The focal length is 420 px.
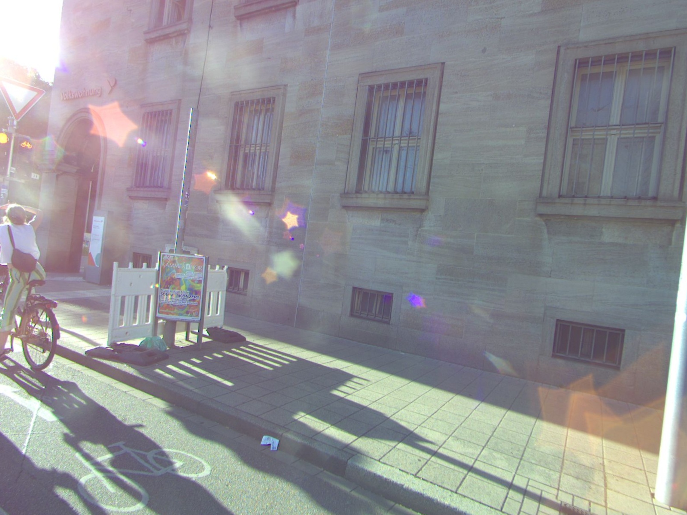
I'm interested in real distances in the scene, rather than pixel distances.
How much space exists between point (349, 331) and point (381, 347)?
68 centimetres

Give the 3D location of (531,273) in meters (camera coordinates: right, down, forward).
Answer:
(2.76, 0.23, 6.31)

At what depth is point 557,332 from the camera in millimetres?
6201

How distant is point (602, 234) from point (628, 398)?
6.95ft

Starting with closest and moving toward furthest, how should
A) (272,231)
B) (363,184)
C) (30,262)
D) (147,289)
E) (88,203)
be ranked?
(30,262) < (147,289) < (363,184) < (272,231) < (88,203)

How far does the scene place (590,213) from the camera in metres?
5.91

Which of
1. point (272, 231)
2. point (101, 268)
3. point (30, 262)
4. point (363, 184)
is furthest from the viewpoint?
point (101, 268)

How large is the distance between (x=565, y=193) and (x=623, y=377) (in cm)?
256

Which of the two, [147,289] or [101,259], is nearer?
[147,289]

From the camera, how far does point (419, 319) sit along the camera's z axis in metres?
7.09

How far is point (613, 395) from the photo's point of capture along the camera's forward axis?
18.7ft

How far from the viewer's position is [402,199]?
24.1 ft

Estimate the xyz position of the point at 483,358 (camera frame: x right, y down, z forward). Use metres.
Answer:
(2.14, 1.50, 6.52)

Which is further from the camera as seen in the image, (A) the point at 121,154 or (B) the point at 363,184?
(A) the point at 121,154

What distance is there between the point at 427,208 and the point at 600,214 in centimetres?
246

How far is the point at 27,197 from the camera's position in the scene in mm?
35694

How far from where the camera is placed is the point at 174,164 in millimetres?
10524

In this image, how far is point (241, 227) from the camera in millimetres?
9246

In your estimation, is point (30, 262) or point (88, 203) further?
point (88, 203)

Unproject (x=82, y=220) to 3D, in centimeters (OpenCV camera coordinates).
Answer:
(-898, -121, 1439)

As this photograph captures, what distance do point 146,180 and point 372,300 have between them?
7147 millimetres

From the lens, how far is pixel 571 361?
608 centimetres

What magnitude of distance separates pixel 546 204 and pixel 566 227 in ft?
1.41
